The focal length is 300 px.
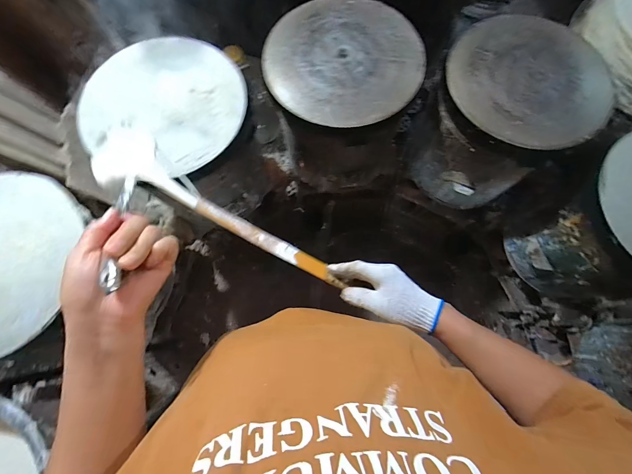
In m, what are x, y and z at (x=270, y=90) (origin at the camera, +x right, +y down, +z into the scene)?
(-0.098, -0.315, 0.648)

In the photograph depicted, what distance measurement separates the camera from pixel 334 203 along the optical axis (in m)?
1.277

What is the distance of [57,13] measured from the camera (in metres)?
0.896

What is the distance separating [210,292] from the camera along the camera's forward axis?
1272mm

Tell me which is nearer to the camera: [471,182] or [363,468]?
[363,468]

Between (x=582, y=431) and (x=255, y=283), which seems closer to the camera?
(x=582, y=431)

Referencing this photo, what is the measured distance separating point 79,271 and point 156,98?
20.18 inches

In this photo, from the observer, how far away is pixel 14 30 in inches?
34.03

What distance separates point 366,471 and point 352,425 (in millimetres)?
33

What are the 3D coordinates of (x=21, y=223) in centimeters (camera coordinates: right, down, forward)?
(-56.6, -2.7, 59.2)

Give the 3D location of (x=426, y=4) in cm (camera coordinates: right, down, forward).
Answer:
(40.9, -85.9, 109.9)

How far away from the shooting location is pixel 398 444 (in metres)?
0.218

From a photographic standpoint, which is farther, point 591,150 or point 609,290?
point 609,290

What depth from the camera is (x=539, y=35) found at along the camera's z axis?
60.5cm

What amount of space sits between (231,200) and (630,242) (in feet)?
3.113

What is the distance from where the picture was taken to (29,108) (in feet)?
3.167

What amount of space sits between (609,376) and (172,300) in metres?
1.286

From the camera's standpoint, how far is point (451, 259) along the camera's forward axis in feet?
3.989

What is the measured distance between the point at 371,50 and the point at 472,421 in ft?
2.191

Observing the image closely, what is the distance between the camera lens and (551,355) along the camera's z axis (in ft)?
2.991

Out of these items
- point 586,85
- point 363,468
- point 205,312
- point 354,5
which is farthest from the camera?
point 205,312

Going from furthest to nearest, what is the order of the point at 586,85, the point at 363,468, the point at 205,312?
the point at 205,312
the point at 586,85
the point at 363,468

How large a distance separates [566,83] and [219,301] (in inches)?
50.06
